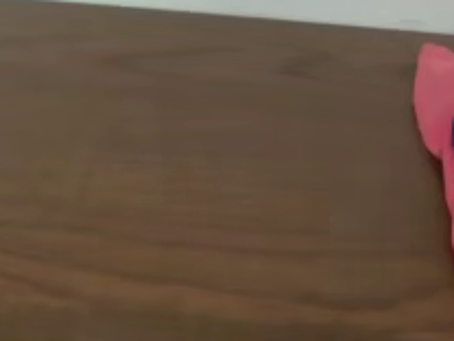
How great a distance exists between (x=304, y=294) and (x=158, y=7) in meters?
0.35

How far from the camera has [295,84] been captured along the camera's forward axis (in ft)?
1.69

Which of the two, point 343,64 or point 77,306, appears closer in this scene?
point 77,306

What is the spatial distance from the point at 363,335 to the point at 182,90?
0.776 feet

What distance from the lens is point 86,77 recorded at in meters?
0.51

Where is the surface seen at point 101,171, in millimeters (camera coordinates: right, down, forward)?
(-72, 0, 416)

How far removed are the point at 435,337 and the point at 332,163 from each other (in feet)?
0.46

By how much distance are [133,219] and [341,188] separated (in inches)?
4.73

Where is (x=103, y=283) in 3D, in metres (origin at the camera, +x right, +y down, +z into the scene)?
(-0.058, 0.053, 0.343)

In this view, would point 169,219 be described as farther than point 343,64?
No

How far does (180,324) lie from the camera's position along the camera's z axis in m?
0.33

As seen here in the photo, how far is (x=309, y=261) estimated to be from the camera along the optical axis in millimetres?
362

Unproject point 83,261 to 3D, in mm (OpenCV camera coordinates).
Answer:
(-70, 44, 356)

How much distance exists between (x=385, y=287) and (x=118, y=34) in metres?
0.32

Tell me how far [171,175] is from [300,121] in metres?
0.10

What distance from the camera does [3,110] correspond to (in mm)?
465

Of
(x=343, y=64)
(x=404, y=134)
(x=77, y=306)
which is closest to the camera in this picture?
(x=77, y=306)

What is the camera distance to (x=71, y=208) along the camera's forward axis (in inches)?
15.22

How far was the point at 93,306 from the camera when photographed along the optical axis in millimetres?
332

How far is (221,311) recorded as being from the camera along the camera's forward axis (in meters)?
0.33

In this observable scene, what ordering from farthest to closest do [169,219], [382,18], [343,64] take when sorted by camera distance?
[382,18] > [343,64] > [169,219]

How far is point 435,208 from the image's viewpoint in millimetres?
399
